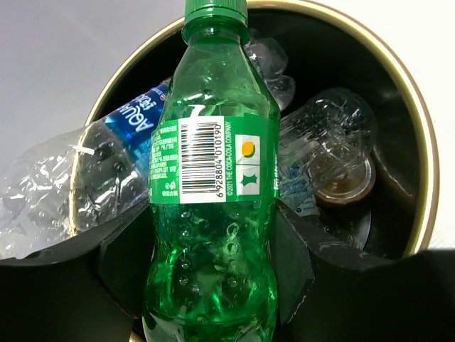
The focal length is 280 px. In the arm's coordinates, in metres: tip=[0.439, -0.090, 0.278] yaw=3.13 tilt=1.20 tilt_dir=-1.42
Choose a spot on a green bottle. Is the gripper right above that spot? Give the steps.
Green bottle: pixel (210, 286)
Spot straight below the gripper: (212, 205)
Error right in the picture ~ 0.015 m
Error up in the picture ~ -0.037 m
Picture right, in the arm's axes = (cos(yaw), sin(yaw)) = (cos(3.13), sin(3.13)) = (-1.000, 0.012)
Picture up, in the arm's axes = (-sin(yaw), cos(yaw)) = (-0.012, -1.000)
Move = error right * picture right + error up * picture up = 0.015 * (-1.000, 0.012) + (-0.037) * (-0.012, -1.000) = (-0.015, 0.037) m
Goal = tip + move = (0.439, -0.090) + (-0.015, 0.037) = (0.424, -0.053) m
Length of the move = sqrt((-0.015)**2 + 0.037**2) = 0.040 m
Lined up (within 0.02 m)? 0.040 >= 0.02, so no
